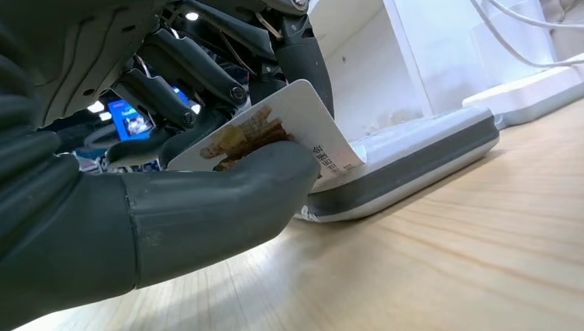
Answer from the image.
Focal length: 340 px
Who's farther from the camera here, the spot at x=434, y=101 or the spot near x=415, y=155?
spot at x=434, y=101

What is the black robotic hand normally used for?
Grasping

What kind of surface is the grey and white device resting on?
It is resting on a light wood-grain tabletop.

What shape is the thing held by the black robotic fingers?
Rectangular

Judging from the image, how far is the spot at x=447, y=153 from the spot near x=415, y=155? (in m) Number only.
0.021

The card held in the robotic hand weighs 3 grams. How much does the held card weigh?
3 grams

